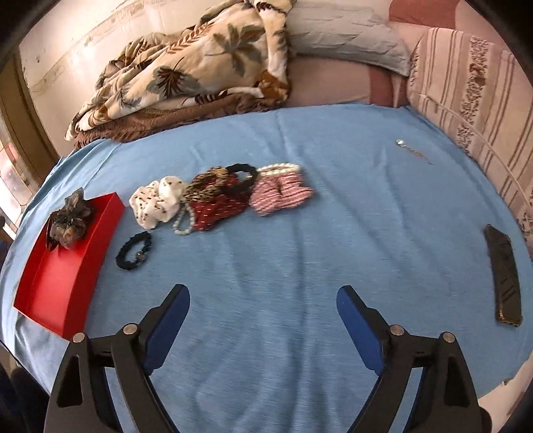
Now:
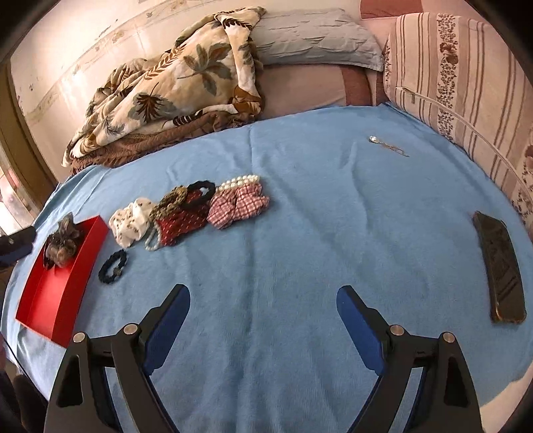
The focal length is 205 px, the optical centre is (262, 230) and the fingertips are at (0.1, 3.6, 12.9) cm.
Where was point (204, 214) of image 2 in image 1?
[244, 199]
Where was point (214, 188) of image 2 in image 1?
[255, 173]
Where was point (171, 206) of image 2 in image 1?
[212, 188]
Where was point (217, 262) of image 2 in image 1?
[262, 251]
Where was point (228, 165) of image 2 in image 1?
[261, 151]
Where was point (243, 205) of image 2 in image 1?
[289, 194]
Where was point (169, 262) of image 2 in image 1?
[205, 249]
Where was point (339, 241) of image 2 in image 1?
[381, 240]
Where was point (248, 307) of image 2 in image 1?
[302, 301]
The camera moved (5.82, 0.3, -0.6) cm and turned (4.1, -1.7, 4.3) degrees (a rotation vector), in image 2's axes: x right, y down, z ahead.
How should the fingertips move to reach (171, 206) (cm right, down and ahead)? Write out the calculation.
Same point in image 1: (212, 188)
Lens distortion: too large to triangulate
Estimated depth ≈ 22.9 cm
Right of the camera ≈ -11.1 cm
Down from the camera ≈ -2.9 cm
From the fingertips = (right, down, depth) - fingertips = (-11.1, -2.9, 22.9) - (0.1, 3.6, 12.9) = (-11.2, -6.5, 10.0) cm
Between the fingers? no
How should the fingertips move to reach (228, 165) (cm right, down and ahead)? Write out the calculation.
Same point in image 1: (261, 151)
Lens distortion: small
Without the rotation = (261, 151) rotated by (-4.1, 1.7, -4.3) degrees = (262, 167)
Shift in x = 262 - 228 = 34 px
Pixels from centre = 262 - 262 = 0 px
Depth = (focal length · move right - pixels from centre · move ahead) / shift = (205 · 5.82 - 0 · (-0.6)) / 34 = (1193.1 - 0) / 34 = 1193.1 / 34 = 35.1 cm
Right of the camera ≈ -6.1 cm
Down from the camera ≈ -11.7 cm
From the fingertips = (right, down, depth) - fingertips = (-6.1, -11.7, 35.1) - (0.1, 3.6, 12.9) = (-6.2, -15.3, 22.2) cm
Between the fingers? no
